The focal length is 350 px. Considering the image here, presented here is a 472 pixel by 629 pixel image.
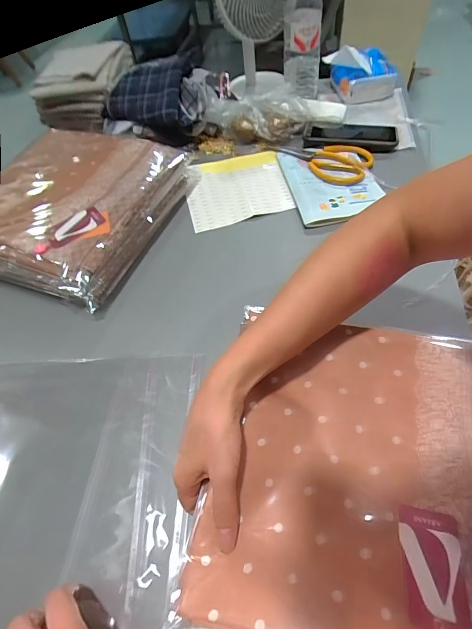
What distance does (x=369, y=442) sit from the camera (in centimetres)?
32.5

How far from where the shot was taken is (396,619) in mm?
250

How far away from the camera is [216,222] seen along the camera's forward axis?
58.7 centimetres

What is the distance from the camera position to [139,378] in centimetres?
43.4

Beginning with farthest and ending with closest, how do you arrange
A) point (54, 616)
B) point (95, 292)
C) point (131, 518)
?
point (95, 292), point (131, 518), point (54, 616)

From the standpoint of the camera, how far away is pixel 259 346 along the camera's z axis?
297 millimetres

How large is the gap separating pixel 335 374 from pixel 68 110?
0.787m

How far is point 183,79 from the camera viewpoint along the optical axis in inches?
26.49

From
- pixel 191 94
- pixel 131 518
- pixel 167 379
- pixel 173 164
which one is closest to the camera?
pixel 131 518

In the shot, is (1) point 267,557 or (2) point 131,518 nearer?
(1) point 267,557

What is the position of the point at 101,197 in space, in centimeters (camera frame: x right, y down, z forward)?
(-20.4, -17.9, 53.2)

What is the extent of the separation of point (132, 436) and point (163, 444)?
36mm

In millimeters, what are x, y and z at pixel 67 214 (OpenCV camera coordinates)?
(-250, -148, 520)

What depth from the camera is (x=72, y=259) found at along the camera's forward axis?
18.24 inches

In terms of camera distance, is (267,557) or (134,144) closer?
(267,557)

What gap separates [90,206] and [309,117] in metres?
0.467

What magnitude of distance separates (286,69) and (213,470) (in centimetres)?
81.9

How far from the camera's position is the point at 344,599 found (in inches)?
10.21

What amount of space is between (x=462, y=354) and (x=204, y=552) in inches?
12.09

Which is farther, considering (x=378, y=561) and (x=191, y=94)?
(x=191, y=94)

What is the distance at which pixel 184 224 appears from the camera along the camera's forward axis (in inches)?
23.55

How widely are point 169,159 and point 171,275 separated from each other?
193 millimetres

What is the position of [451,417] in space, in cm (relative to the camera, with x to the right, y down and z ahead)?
(20.5, 9.8, 33.2)
